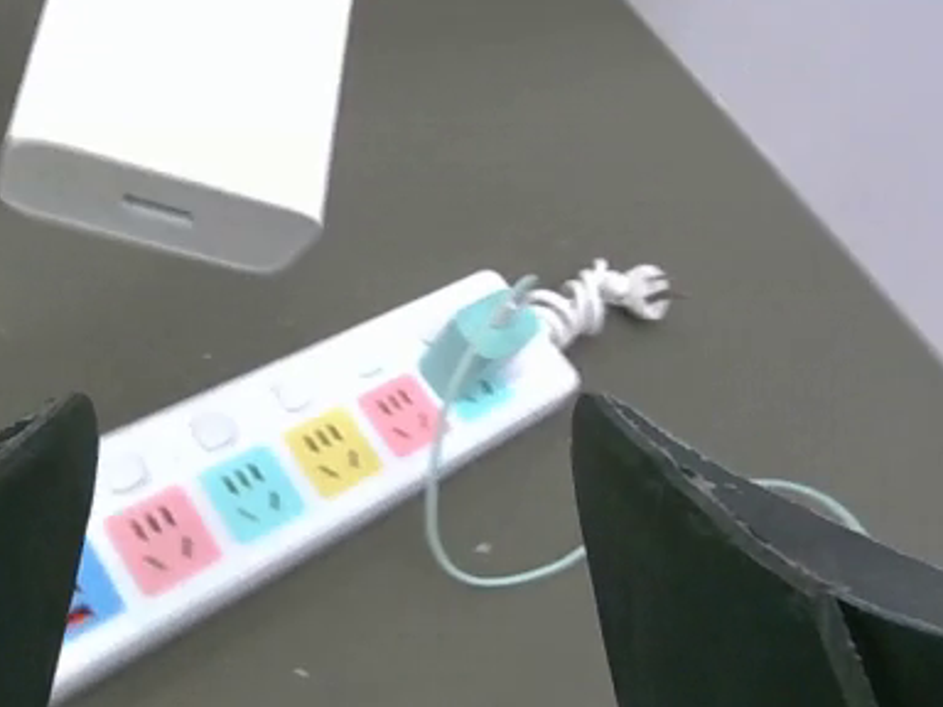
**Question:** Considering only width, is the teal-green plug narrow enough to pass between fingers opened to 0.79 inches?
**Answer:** No

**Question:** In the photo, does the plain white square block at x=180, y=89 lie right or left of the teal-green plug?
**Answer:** Left

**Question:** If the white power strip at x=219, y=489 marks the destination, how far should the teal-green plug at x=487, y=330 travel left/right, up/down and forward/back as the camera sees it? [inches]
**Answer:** Left by 4.4 inches, then down by 2.5 inches, then back by 1.5 inches

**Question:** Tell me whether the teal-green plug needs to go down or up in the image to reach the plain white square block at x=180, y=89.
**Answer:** Up

